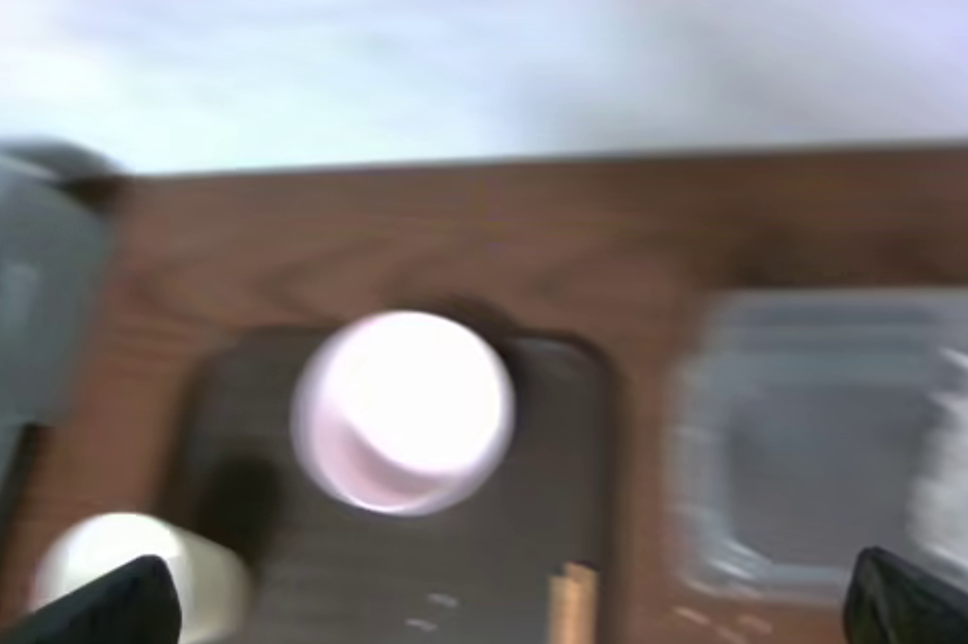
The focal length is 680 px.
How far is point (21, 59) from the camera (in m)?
0.443
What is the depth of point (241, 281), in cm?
50.6
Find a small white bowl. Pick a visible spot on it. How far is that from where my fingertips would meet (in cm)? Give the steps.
Where the fingertips would meet: at (496, 614), depth ≈ 9.5 cm
Small white bowl: at (404, 392), depth ≈ 43.5 cm
Ahead = object depth - fingertip depth = 43.5 - 9.5 = 34.0 cm
Right of the fingertips ≈ -6.0 cm
Down from the fingertips ≈ -1.8 cm
Distance = √(ahead² + right² + down²) = √(34.0² + (-6.0)² + (-1.8)²) = 34.6 cm
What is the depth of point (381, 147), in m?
0.503
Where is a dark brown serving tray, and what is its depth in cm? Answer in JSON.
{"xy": [394, 630], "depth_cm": 39.8}
